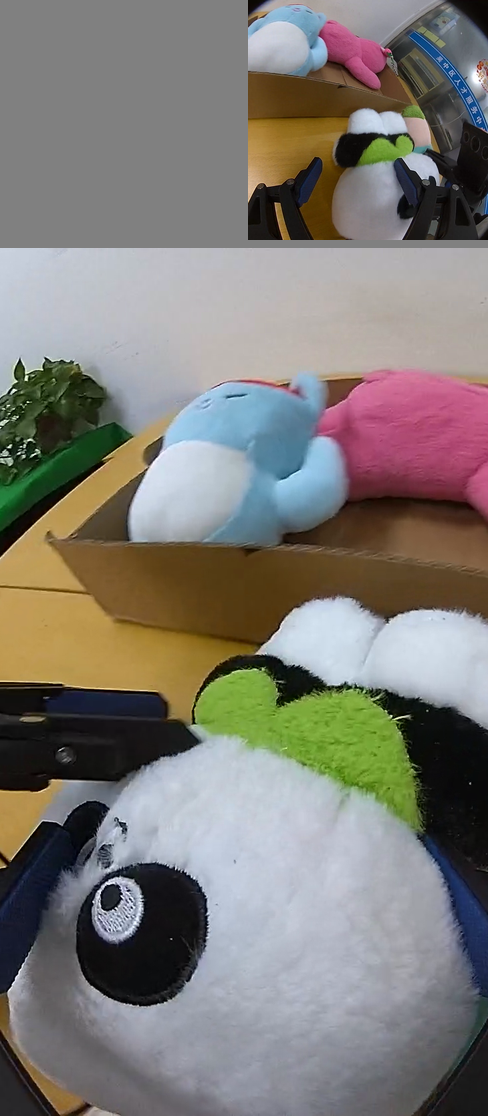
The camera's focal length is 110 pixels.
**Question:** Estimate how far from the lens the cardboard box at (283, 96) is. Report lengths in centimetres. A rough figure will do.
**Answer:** 9 centimetres

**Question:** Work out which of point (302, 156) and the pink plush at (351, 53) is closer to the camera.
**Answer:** point (302, 156)

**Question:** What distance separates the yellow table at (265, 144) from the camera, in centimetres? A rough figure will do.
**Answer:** 10 centimetres

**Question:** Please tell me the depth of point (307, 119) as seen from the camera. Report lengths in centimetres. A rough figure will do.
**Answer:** 16 centimetres

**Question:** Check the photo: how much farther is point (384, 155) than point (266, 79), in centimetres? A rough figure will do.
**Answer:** 5 centimetres

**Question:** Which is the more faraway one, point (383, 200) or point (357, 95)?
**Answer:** point (357, 95)

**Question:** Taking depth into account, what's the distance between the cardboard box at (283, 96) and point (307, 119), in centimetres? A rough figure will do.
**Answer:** 7 centimetres

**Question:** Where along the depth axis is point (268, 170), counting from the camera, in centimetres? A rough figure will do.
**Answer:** 9 centimetres

